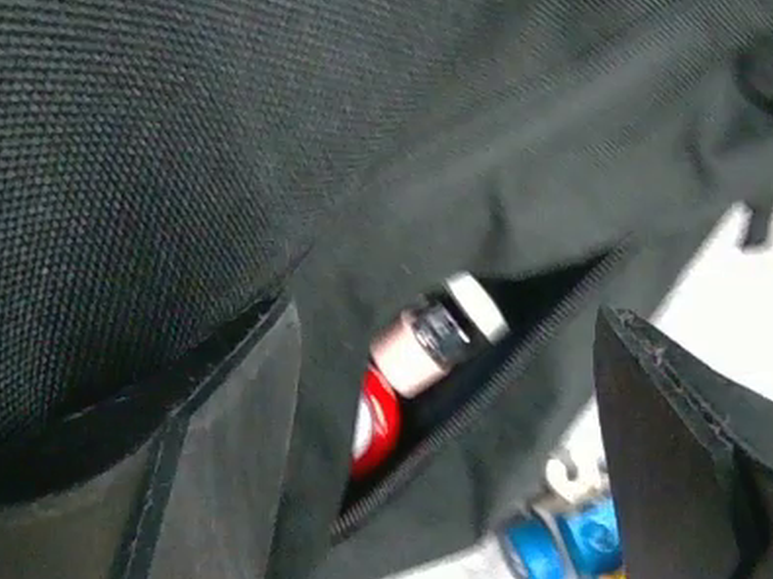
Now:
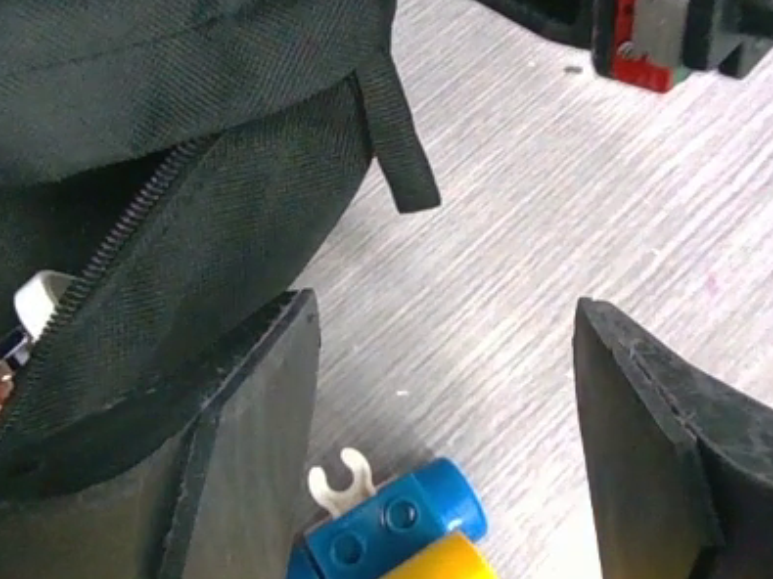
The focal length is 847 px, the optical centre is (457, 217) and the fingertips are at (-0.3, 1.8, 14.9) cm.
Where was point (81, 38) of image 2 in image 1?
[612, 168]
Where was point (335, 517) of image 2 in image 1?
[568, 501]
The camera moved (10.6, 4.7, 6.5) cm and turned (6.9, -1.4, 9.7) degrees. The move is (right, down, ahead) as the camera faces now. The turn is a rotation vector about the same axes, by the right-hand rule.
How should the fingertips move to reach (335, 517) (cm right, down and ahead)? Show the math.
Same point in image 1: (568, 501)
Lens distortion: small
With the camera's turn undone = (568, 501) rotated by (-6.9, 1.4, -9.7) degrees = (653, 595)
Disparity in x = 653 − 335 = 318 px
Pixels from centre = 653 − 457 = 196 px
Depth = (focal length × move right − pixels from centre × move ahead) ÷ disparity = (847 × 10.6 − 196 × 6.5) ÷ 318 = (8978.2 − 1274) ÷ 318 = 7704.2 ÷ 318 = 24.2 cm
Right of the camera = (x − centre x) × depth ÷ focal length = (335 − 457) × 24.2 ÷ 847 = -3.5 cm
Down from the camera = (y − centre y) × depth ÷ focal length = (517 − 217) × 24.2 ÷ 847 = 8.6 cm
Offset = (right, down, depth) − fingertips = (-3.5, 8.6, 24.2) − (-0.3, 1.8, 14.9) = (-3.2, 6.8, 9.3) cm
Between the fingers? no
